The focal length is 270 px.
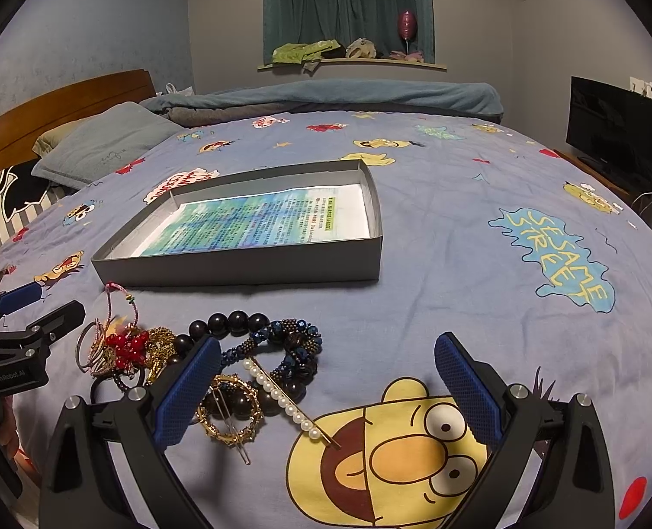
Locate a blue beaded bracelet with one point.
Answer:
[285,335]

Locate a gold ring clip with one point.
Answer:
(229, 413)

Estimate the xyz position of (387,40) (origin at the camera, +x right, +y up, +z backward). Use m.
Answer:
(0.631, 2.291, -1.953)

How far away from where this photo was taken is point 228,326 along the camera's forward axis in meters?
0.17

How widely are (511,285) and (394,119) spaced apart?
2.765 feet

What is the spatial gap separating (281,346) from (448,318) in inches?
4.14

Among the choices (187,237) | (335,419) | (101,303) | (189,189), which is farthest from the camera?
(189,189)

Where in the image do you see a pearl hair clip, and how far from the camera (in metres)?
(281,398), 0.121 metres

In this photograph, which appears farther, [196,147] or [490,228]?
[196,147]

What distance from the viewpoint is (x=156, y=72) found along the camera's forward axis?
1312mm

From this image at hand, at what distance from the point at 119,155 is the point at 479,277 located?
3.519 ft

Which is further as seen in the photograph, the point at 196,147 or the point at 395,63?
the point at 395,63

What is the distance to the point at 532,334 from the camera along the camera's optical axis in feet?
0.44

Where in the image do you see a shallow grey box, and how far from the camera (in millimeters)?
(242,268), 191 millimeters

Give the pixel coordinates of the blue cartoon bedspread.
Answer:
[480, 240]

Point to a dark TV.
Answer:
(614, 128)

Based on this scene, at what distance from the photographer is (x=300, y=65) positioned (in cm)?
179.4

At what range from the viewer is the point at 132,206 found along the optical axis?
401 millimetres

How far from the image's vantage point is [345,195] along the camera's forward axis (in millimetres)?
314

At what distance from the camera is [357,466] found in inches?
3.93

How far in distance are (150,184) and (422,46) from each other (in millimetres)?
2419

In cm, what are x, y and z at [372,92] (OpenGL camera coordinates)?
(20.8, 76.5, -99.1)

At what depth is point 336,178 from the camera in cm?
33.4
